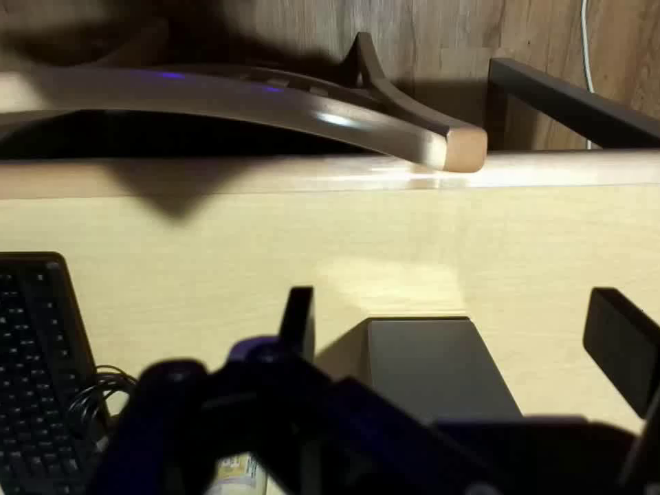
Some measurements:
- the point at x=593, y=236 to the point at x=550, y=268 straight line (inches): 2.1
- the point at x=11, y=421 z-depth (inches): 22.1
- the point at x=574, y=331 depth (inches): 22.4
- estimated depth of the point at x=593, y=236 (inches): 20.1
